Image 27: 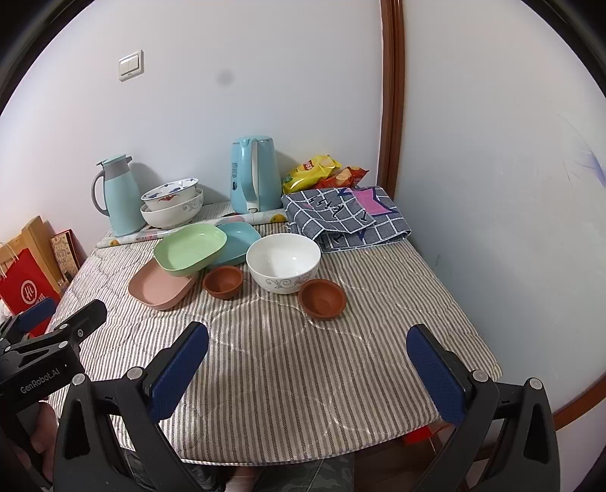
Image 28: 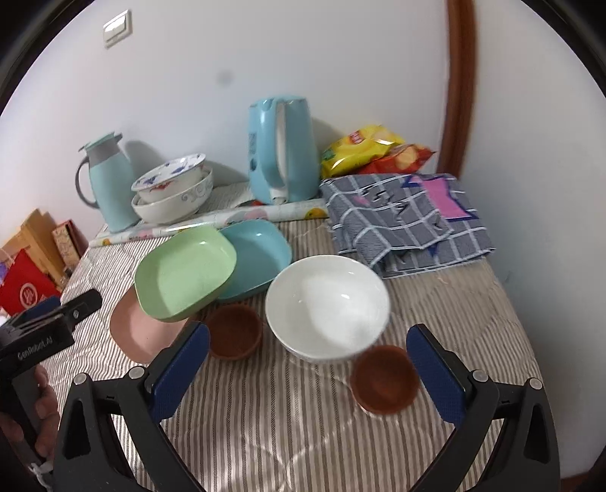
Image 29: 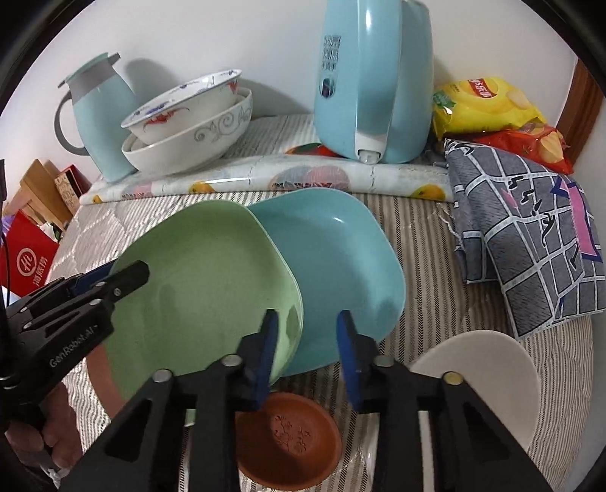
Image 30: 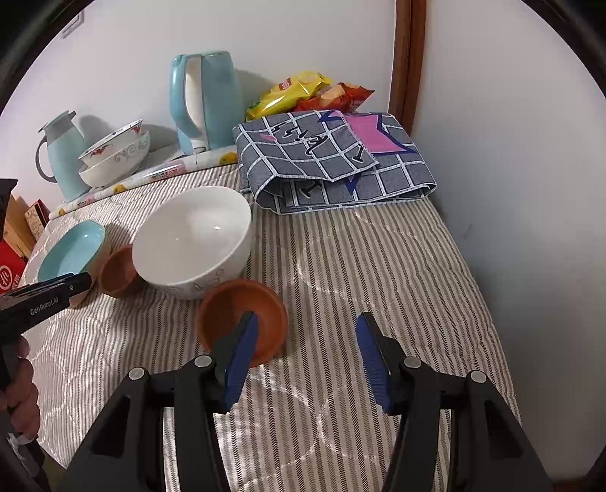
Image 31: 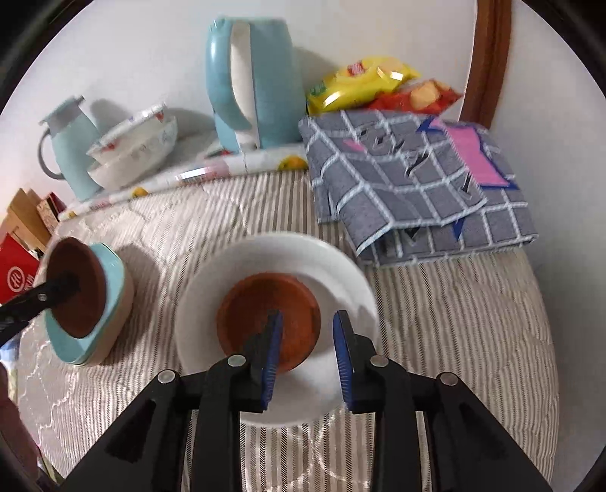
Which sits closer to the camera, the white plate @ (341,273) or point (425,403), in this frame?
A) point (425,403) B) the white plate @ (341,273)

A)

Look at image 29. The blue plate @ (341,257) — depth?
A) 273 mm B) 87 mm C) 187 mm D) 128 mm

C)

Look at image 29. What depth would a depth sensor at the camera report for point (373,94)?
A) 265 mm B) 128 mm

B)

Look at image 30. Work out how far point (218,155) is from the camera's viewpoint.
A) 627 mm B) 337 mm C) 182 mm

B)

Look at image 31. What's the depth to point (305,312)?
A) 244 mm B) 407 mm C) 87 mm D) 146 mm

D)

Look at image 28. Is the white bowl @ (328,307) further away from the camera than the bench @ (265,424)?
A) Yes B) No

A)

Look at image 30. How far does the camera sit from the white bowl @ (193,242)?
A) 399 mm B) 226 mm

B)

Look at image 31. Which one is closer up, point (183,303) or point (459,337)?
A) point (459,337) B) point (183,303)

B)

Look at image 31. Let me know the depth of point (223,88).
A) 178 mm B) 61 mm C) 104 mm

A)

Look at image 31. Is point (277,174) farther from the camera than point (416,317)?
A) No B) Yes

B)

